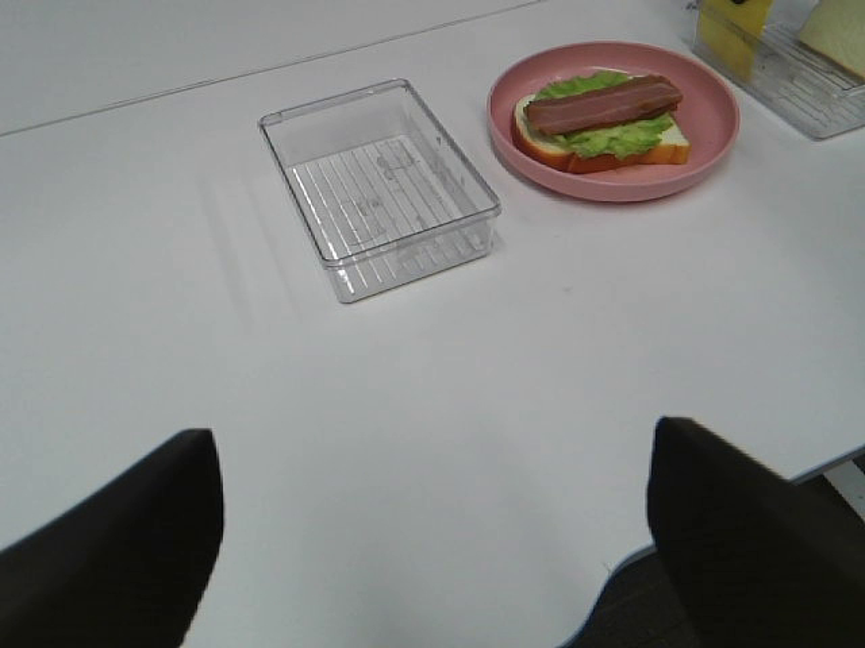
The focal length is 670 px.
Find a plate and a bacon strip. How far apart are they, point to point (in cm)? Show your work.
Plate: at (707, 115), depth ≈ 58.1 cm
Bacon strip: at (644, 97), depth ≈ 56.5 cm
Gap across the image ≈ 6.1 cm
Depth gap = 58.1 - 56.5 = 1.6 cm
Straight-line distance = √(gap across the image² + depth gap²) = √(6.1² + 1.6²) = 6.3 cm
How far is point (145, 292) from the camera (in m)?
0.491
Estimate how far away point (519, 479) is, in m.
0.381
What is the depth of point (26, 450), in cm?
40.8
